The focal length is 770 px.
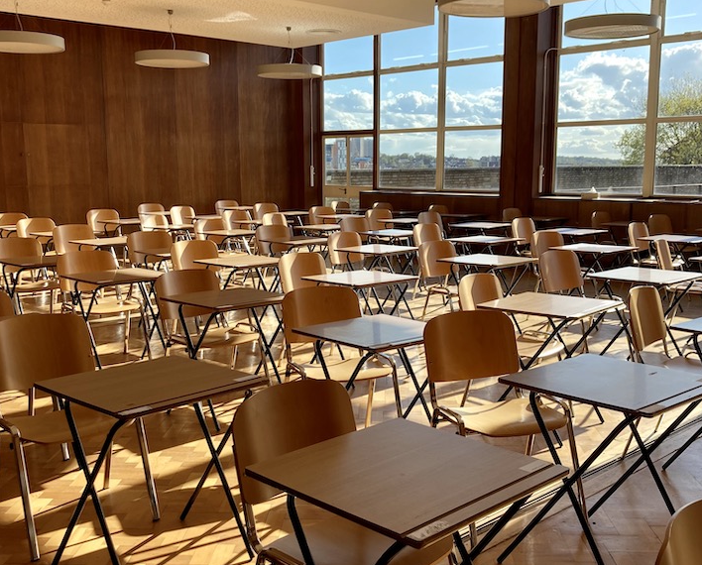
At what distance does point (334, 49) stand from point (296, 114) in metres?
1.61

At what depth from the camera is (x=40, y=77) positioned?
13.1 meters

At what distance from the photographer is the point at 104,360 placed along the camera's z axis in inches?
249

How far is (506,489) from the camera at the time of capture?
1.97 meters

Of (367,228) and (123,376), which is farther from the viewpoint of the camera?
(367,228)

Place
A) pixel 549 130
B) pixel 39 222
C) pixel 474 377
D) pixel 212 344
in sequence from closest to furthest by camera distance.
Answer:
pixel 474 377 → pixel 212 344 → pixel 39 222 → pixel 549 130

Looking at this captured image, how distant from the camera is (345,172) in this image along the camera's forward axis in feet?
54.4

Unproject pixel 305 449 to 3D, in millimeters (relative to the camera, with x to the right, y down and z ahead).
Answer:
(-132, 490, 2248)

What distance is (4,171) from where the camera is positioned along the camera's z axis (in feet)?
41.9

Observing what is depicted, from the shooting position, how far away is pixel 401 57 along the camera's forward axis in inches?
593

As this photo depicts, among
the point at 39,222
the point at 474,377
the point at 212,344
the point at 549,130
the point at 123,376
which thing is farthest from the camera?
the point at 549,130

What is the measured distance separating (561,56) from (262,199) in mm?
6965

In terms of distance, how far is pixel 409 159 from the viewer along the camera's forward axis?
49.9 ft

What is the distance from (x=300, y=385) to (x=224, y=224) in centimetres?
870

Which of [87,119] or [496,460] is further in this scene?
[87,119]

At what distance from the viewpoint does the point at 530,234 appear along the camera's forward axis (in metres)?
10.0

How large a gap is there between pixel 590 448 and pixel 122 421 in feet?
9.15

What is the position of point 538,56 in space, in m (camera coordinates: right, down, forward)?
(3.05, -3.67, 12.43)

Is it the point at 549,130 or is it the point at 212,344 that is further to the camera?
the point at 549,130

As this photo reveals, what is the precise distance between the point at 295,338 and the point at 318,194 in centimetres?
1263

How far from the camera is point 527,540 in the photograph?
10.7 ft

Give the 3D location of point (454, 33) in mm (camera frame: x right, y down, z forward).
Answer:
(1904, -4583, 14054)

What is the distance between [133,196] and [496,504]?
13475mm
